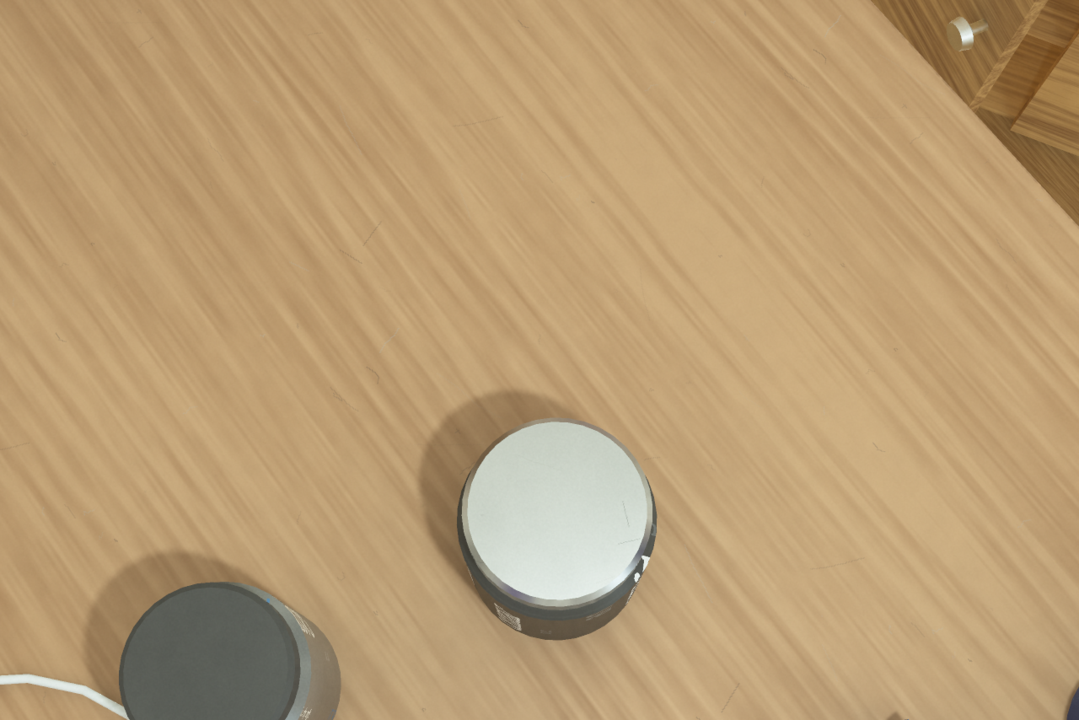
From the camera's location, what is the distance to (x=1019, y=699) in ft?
1.849

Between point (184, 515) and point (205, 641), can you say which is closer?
point (205, 641)

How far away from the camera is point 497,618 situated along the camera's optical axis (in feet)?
1.881

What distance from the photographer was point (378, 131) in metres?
0.632

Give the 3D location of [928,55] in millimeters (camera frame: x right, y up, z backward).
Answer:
(349, 273, -1288)

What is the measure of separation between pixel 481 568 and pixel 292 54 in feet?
0.913

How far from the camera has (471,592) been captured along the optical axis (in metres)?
0.576

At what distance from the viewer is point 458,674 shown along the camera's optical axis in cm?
56.7

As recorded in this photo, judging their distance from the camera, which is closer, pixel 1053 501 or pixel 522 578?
pixel 522 578

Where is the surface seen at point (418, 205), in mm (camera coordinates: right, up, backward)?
(-52, 67, -623)

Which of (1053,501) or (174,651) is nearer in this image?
(174,651)

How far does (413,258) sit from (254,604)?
0.191 meters

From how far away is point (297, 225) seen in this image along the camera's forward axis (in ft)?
2.035

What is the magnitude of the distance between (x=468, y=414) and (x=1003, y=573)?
0.741 feet

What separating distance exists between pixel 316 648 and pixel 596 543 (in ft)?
0.366

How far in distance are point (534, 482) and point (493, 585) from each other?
3.9 centimetres

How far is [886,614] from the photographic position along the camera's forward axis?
573 millimetres

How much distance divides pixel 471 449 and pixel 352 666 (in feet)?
0.324

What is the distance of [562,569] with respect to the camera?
1.567 feet

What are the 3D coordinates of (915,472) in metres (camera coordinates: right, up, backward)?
(0.154, -0.046, -0.589)

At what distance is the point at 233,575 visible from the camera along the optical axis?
0.579 metres
